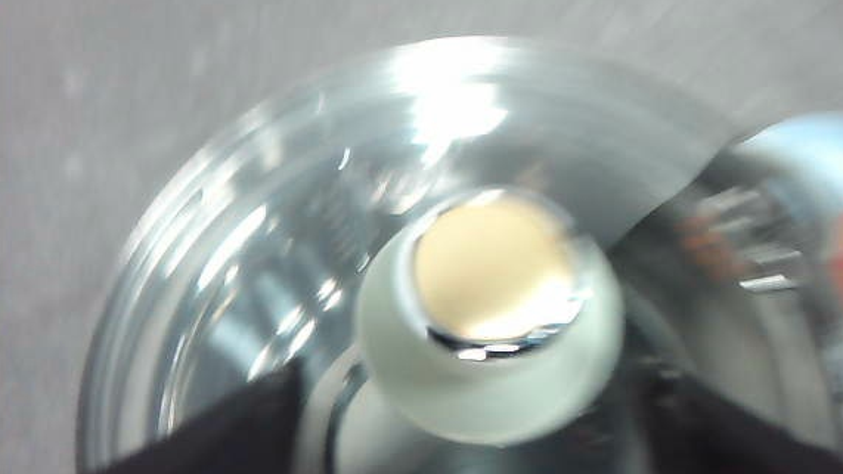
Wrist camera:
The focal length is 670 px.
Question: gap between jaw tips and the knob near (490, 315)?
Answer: roughly 3.9cm

